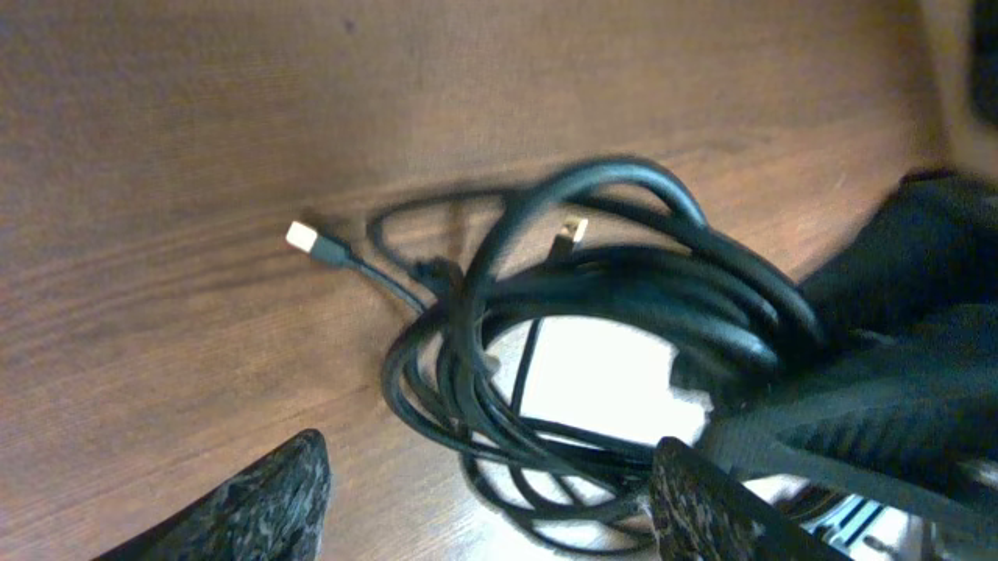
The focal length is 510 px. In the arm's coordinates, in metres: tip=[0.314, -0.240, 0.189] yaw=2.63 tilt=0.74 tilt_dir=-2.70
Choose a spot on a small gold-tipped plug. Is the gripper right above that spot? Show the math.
Small gold-tipped plug: pixel (304, 239)
Spot straight below the gripper: (323, 382)
Error right in the image ~ -0.013 m
Error up in the image ~ 0.075 m
Image right, in the arm's axes = (cos(yaw), sin(yaw)) = (cos(2.63), sin(2.63)) = (-0.872, 0.490)
Image up, in the arm's axes = (-sin(yaw), cos(yaw)) = (-0.490, -0.872)
Move = error right * image right + error up * image up = -0.013 * (-0.872, 0.490) + 0.075 * (-0.490, -0.872) = (-0.025, -0.072) m
New position = tip + move = (0.314, -0.240) + (-0.025, -0.072) = (0.289, -0.312) m
Length of the move = sqrt((-0.025)**2 + (-0.072)**2) = 0.076 m
Lined up (within 0.02 m)? 0.076 >= 0.02, so no
